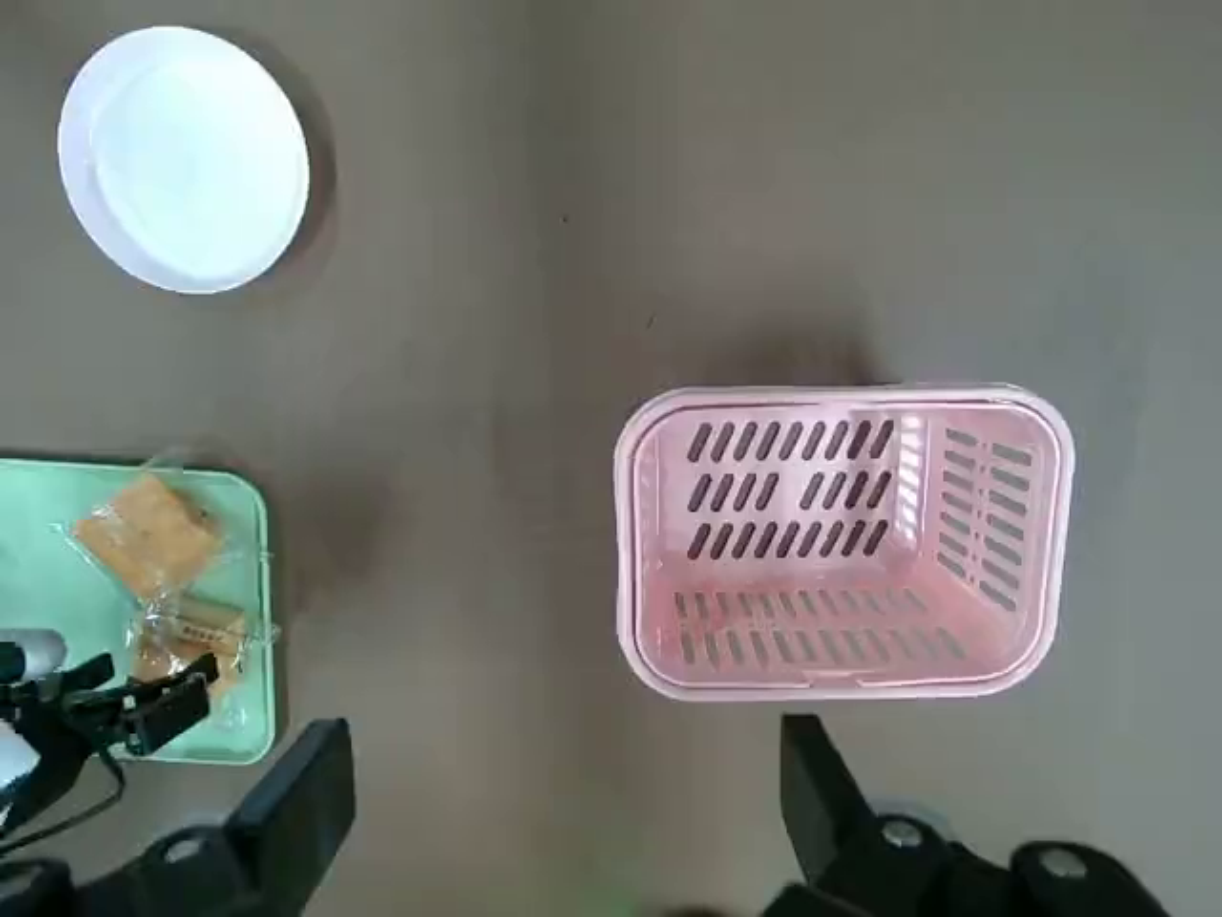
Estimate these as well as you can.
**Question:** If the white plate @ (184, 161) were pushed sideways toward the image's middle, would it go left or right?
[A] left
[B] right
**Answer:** [B]

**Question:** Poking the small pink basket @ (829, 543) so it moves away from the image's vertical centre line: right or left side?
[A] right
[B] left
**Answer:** [B]

